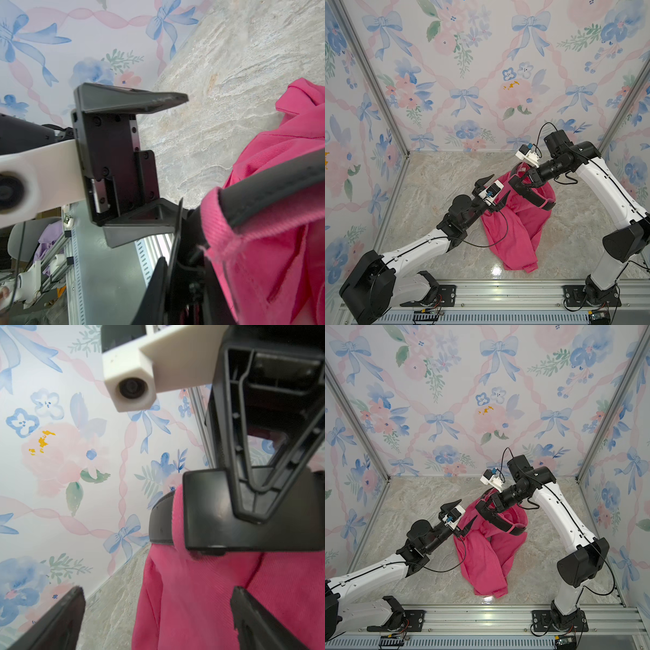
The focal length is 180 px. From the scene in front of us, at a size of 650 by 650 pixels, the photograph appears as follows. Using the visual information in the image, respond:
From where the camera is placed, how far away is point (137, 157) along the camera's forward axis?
184mm

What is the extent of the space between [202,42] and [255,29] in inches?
6.33

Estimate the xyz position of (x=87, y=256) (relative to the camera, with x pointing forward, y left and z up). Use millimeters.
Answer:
(745, 282, -336)

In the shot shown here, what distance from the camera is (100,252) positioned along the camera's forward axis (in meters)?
0.686

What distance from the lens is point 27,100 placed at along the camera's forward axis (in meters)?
0.662

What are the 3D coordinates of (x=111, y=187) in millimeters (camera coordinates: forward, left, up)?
(174, 45, -22)

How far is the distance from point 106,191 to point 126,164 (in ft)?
0.094

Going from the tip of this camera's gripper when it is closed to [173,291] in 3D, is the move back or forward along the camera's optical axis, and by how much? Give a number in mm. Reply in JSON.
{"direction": "back", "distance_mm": 25}

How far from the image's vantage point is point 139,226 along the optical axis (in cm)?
13.7

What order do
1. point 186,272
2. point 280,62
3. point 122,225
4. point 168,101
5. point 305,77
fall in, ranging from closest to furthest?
point 186,272 → point 168,101 → point 122,225 → point 305,77 → point 280,62

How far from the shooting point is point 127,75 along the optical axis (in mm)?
676

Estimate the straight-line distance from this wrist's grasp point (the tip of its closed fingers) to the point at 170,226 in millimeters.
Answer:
32

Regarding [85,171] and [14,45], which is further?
[14,45]

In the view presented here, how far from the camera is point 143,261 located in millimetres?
525

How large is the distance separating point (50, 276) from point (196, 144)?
3.037 ft

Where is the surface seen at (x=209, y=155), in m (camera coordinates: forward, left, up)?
(0.434, -0.116, 0.017)

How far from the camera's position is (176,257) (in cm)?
8.2

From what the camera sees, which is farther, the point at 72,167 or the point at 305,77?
the point at 305,77

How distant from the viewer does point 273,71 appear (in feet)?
1.173

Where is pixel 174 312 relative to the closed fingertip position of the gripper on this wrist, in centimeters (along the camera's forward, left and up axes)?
(-3.2, 0.9, 0.3)

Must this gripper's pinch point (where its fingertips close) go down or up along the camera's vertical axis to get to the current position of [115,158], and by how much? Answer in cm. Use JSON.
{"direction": "up", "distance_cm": 5.4}

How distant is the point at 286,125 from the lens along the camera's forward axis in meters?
0.233

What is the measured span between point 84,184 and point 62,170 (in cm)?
1.9

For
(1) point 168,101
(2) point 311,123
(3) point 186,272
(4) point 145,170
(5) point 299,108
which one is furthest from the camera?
(5) point 299,108

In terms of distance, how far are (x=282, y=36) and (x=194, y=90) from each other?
0.763 feet

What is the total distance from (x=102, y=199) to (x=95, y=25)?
1.867 feet

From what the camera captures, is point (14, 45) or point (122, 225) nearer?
point (122, 225)
